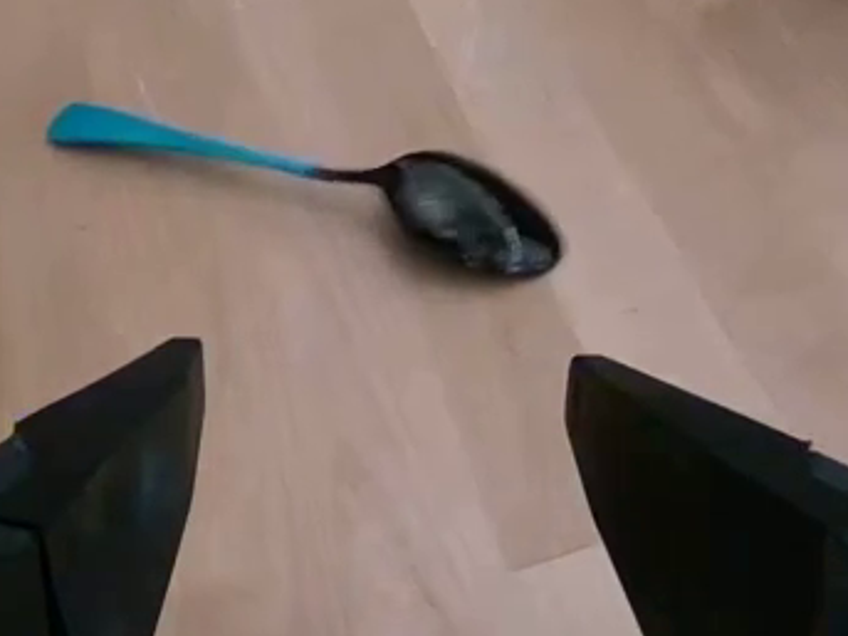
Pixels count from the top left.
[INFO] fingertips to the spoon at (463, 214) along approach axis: 15.7 centimeters.
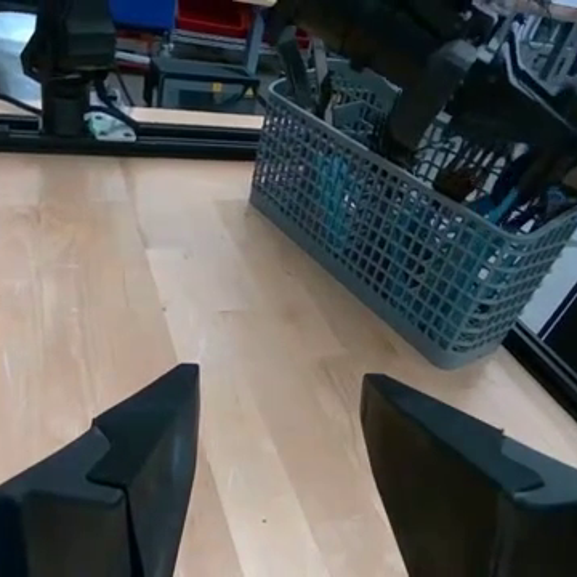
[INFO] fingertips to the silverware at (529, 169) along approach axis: 26.3 centimeters.
